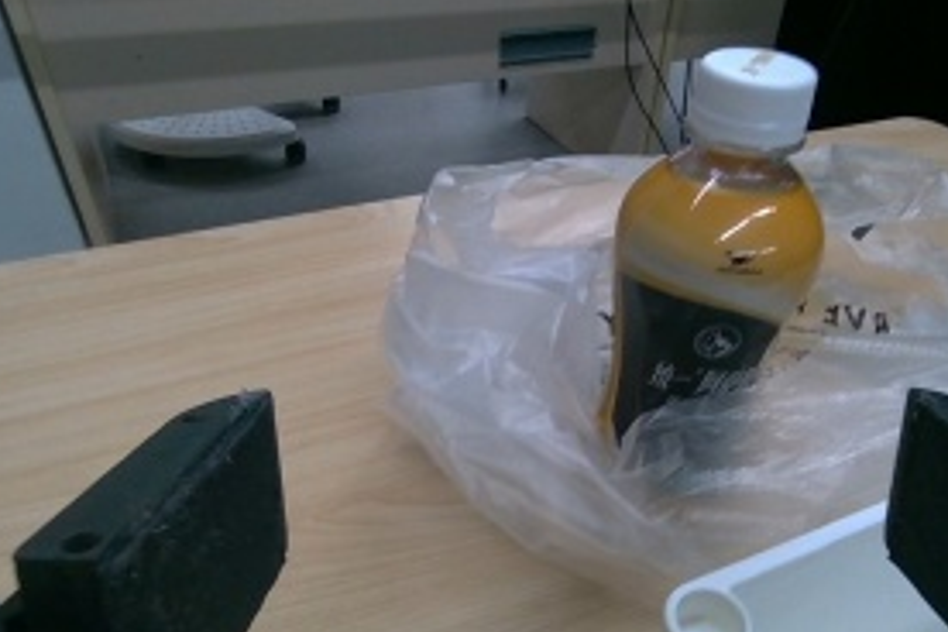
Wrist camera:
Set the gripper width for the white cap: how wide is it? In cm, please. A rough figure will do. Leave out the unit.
3
